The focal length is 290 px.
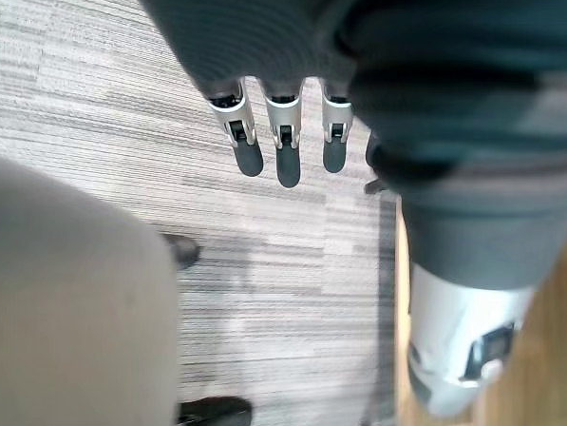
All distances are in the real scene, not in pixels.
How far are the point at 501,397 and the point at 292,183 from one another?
1.433ft

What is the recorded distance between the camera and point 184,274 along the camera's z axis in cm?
54.4

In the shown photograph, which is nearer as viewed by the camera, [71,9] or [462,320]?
[462,320]

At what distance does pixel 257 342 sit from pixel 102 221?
1.686 ft

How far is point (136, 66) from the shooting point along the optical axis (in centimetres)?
57.0

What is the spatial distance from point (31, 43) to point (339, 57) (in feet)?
2.286

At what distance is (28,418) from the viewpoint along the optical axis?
105mm

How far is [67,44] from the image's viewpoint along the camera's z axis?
0.541m

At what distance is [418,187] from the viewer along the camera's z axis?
0.052m

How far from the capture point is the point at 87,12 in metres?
0.557

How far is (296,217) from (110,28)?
502mm

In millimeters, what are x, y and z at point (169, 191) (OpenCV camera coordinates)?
(-213, -40, 556)

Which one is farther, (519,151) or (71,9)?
(71,9)

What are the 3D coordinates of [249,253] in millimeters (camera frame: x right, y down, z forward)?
(-68, 82, 582)

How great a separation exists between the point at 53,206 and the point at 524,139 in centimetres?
13.1

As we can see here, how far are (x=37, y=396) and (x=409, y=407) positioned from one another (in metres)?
0.597

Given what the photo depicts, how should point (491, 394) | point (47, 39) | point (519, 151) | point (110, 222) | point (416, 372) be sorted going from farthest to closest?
point (47, 39)
point (491, 394)
point (110, 222)
point (416, 372)
point (519, 151)

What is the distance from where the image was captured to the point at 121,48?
566mm

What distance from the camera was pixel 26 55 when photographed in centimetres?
51.9

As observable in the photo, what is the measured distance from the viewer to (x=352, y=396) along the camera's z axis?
0.604m

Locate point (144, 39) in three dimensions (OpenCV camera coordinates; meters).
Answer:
(-0.265, -0.333, 0.582)

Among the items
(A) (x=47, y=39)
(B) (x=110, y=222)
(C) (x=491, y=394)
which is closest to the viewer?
(B) (x=110, y=222)

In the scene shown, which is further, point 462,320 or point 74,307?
point 74,307
